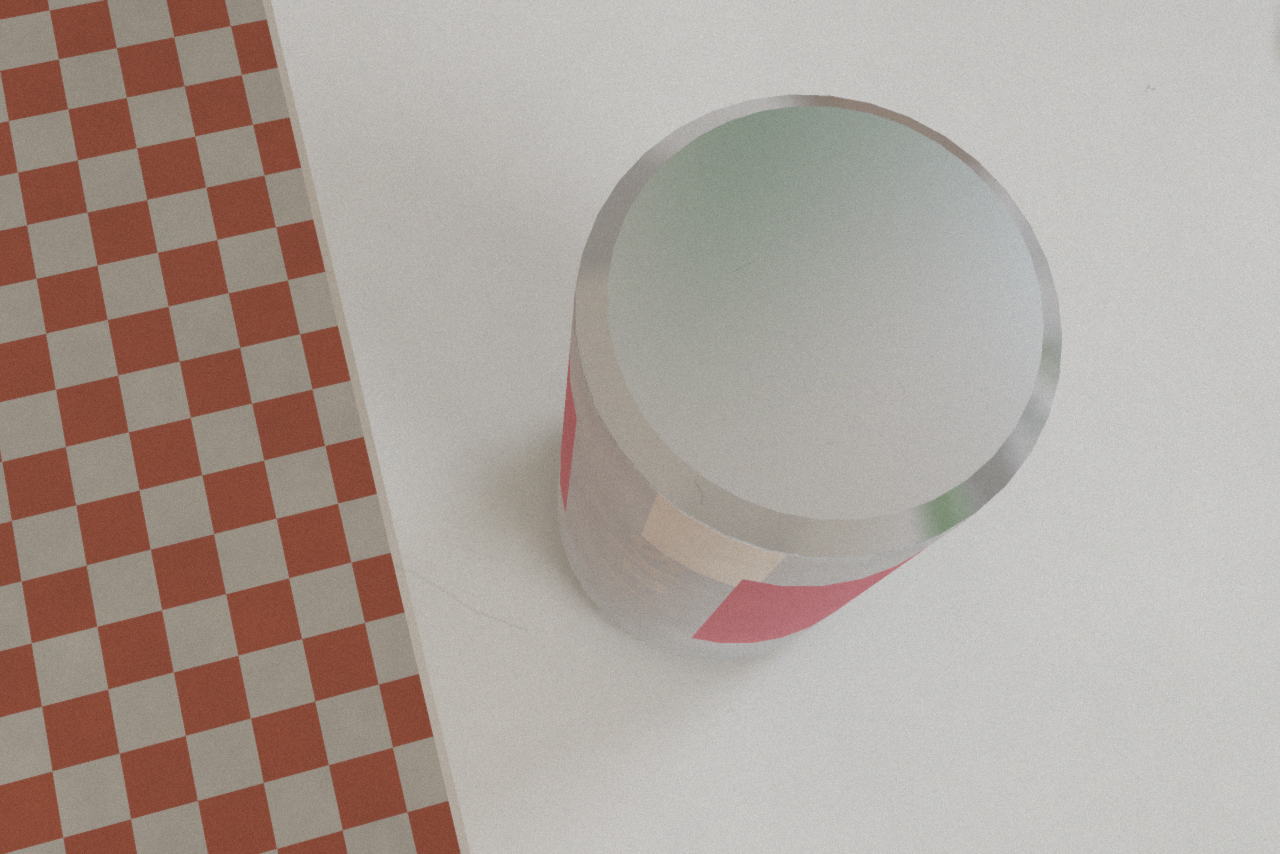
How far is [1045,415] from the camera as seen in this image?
0.183m

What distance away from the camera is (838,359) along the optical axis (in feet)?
0.588

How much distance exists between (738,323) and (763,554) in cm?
3.0

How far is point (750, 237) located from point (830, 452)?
0.031 m

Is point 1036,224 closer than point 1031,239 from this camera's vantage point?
No

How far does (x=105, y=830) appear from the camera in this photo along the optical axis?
3.506 ft

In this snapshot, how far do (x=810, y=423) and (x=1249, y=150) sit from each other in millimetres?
211

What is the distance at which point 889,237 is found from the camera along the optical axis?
18.5 centimetres

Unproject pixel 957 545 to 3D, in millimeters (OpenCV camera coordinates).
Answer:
(69, 26, 300)

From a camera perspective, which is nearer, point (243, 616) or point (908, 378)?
point (908, 378)

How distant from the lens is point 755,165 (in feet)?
0.610

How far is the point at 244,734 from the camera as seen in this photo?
109.6cm

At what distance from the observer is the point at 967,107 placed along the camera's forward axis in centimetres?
33.0

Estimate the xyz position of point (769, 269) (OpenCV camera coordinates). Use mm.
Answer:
(17, -21, 182)

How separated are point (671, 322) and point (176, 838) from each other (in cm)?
101.9

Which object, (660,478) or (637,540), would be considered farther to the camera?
(637,540)

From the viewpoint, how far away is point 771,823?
0.921 ft

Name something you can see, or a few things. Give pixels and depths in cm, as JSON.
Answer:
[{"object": "can", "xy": [793, 369], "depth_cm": 17.8}]
